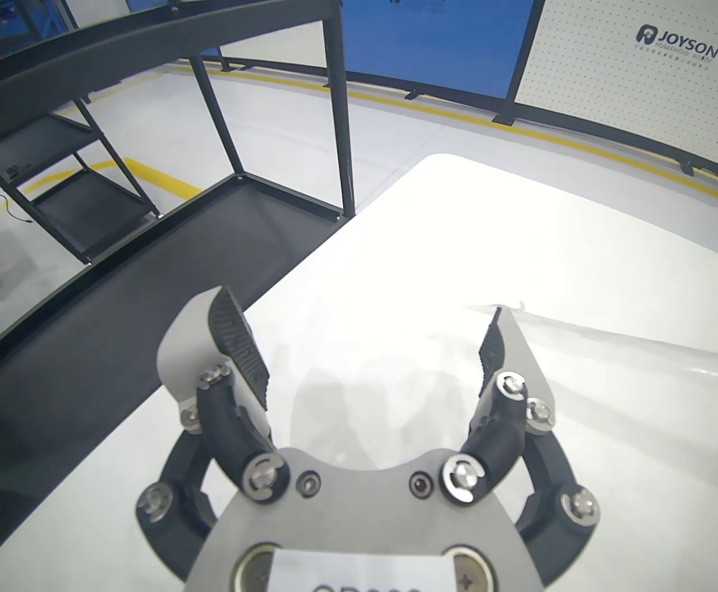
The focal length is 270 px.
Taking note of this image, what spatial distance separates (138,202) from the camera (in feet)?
3.905

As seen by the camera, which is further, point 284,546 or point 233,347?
point 233,347

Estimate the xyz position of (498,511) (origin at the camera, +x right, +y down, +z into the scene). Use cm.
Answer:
(2.8, 4.5, 5.3)

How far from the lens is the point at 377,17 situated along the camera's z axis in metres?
1.694

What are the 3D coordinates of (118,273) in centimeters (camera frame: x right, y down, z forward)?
(-50.9, -4.8, 52.6)

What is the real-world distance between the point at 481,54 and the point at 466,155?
722mm

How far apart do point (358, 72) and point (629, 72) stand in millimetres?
1774

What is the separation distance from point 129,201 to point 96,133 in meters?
0.464

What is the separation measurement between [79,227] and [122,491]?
4.984ft

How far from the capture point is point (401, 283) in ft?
0.729

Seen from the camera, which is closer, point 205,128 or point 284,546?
point 284,546

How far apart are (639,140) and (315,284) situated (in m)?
2.355

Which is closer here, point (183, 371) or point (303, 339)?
point (183, 371)

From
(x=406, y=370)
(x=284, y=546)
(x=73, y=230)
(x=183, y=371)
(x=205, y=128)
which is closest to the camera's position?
(x=284, y=546)

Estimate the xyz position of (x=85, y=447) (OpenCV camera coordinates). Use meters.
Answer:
(-0.388, 0.209, 0.340)

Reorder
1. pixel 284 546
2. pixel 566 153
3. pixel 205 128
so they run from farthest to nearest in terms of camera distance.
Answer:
1. pixel 205 128
2. pixel 566 153
3. pixel 284 546

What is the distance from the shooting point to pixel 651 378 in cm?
16.7

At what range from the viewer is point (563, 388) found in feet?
0.551

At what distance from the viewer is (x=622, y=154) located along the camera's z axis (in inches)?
61.06

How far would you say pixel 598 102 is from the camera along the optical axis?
1479 millimetres

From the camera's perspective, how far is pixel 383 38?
177.3cm

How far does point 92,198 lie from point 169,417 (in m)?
1.686

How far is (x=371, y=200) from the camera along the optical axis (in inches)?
50.66
